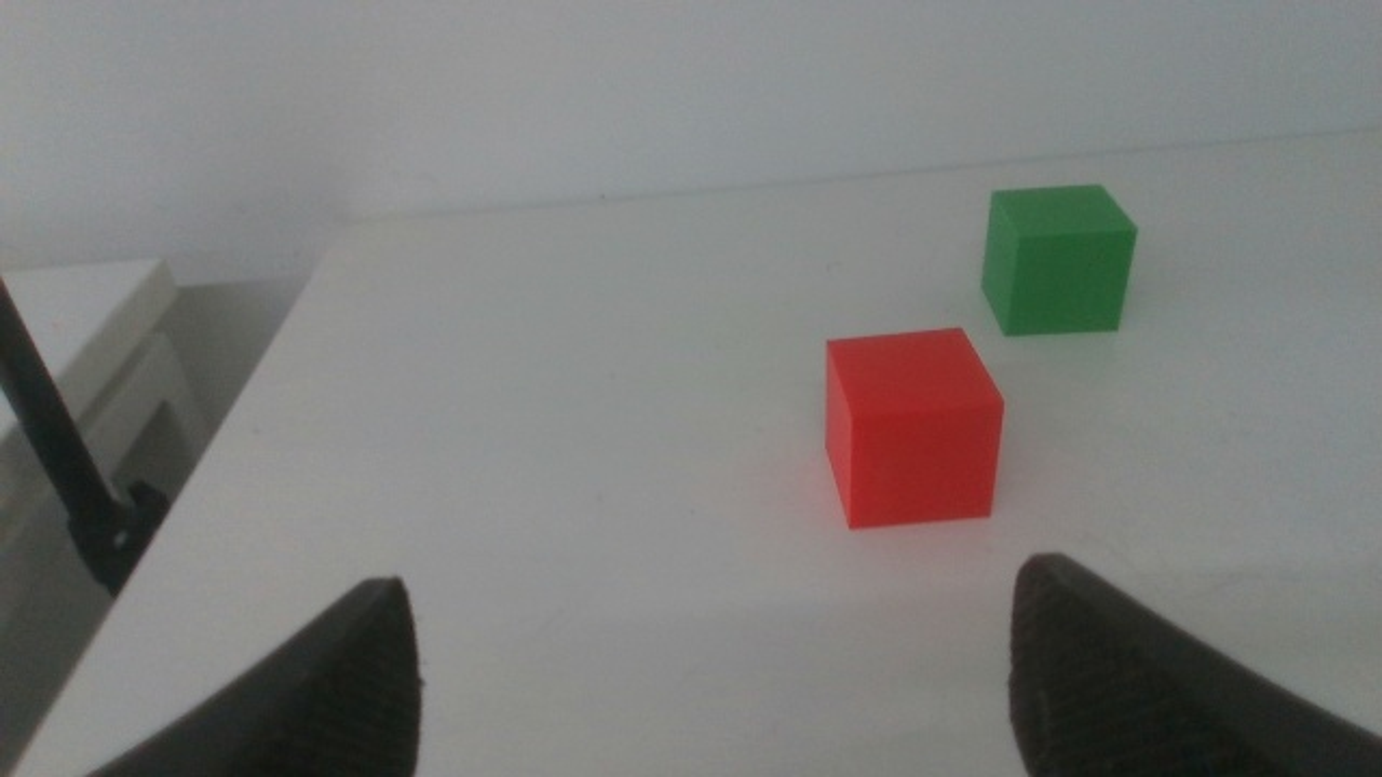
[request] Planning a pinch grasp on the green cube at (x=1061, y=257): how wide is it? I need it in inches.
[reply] 3
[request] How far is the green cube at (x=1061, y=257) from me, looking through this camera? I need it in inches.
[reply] 17
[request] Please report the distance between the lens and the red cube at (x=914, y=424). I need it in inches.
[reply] 12
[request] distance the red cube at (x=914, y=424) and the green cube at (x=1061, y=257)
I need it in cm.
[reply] 16
